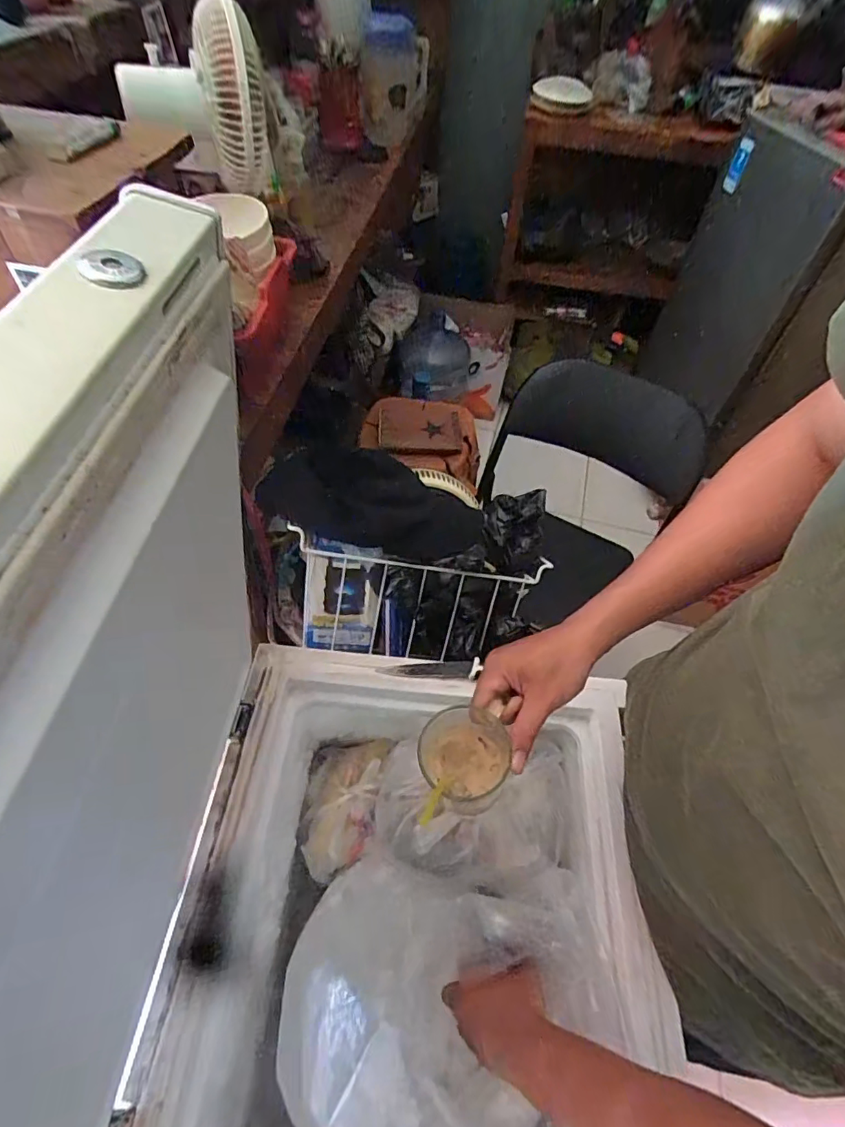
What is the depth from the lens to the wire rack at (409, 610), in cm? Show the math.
Edges: (275, 577), (533, 625)
True size across the view ≈ 37.1 cm
Apparent size = √((533 − 275)² + (625 − 577)²) = 262 px
Focal length ≈ 510 px
Distance from the camera = focal length × true size / apparent size = 510 × 37.1 / 262 = 72.2 cm
